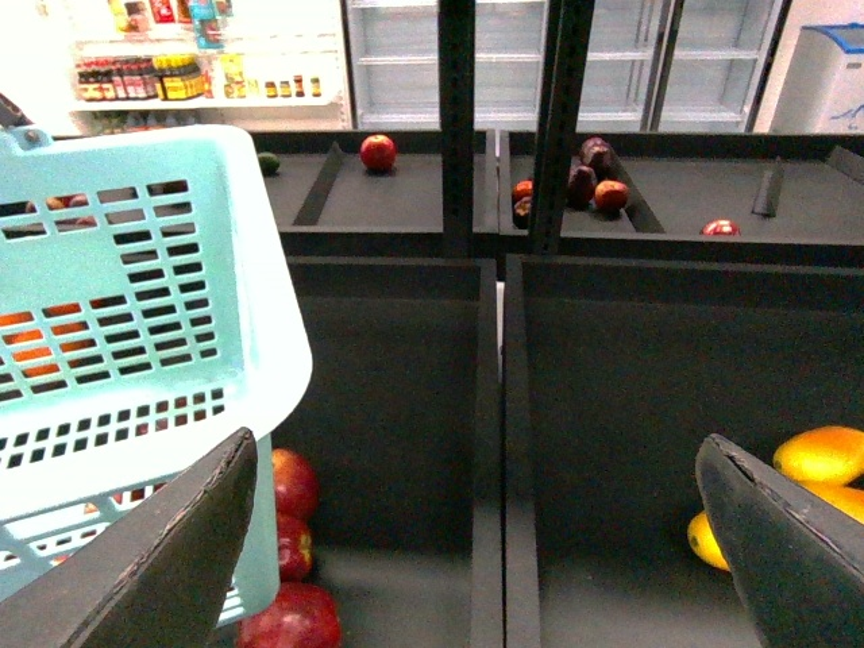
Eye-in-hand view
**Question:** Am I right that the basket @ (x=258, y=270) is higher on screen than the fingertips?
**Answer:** yes

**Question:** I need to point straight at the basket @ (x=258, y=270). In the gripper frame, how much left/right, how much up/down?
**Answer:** 0.085 metres left; 0.026 metres down

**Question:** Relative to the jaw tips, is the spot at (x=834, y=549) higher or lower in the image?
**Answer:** lower

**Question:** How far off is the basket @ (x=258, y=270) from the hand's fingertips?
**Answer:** 0.167 metres

